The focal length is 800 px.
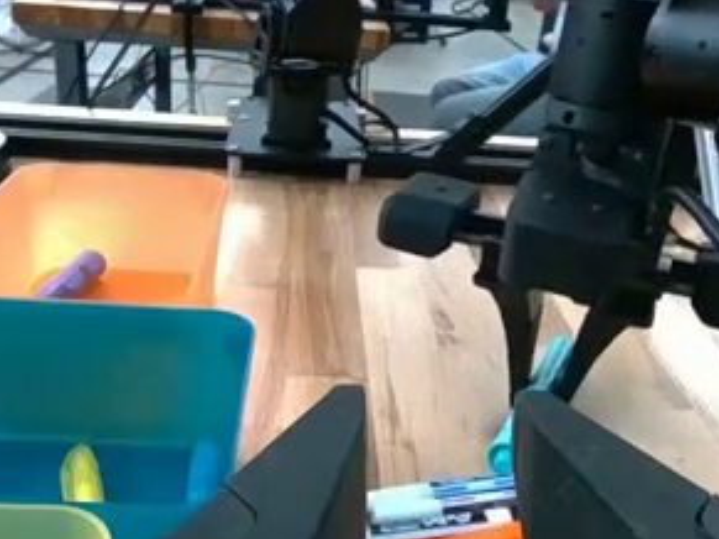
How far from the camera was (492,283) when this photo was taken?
39.0 centimetres

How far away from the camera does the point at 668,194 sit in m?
0.322

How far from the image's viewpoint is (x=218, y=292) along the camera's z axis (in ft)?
1.712

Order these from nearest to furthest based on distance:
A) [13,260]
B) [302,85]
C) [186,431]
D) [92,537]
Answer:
[92,537] → [186,431] → [13,260] → [302,85]

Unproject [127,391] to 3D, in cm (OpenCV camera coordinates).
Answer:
(-10.3, 5.4, 35.6)

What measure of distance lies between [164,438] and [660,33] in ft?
0.882

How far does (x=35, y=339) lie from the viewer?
34.6cm

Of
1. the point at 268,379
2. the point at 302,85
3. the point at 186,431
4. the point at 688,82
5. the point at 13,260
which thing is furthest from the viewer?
the point at 302,85

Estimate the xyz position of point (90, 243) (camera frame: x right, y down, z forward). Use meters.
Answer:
(-0.181, -0.017, 0.544)

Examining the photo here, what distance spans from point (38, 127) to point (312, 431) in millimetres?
783

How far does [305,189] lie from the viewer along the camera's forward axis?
0.729 meters

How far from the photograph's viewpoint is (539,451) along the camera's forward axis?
0.301ft

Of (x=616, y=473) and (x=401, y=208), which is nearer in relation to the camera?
(x=616, y=473)

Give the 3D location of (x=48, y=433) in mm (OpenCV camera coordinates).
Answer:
(-142, 75, 366)

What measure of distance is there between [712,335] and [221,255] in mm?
340

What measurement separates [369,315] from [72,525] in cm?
30.6

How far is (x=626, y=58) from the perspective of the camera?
0.311 m

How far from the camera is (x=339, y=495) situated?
0.075 meters

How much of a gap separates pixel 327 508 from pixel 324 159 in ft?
2.300

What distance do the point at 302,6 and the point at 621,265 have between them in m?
0.445

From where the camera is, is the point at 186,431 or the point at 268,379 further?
the point at 268,379

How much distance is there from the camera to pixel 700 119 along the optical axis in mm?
290

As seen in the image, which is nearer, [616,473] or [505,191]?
[616,473]
